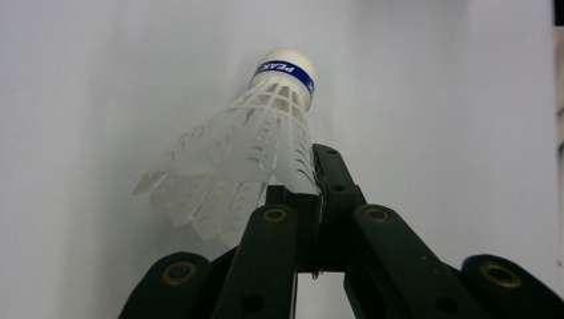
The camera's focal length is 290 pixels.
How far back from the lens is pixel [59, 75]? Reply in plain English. Estimated at 5.9 in.
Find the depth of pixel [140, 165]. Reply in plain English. 5.8 in from the camera.
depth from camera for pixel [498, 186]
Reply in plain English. It's 6.2 in away.
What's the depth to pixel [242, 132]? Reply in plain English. I'd say 3.8 in.
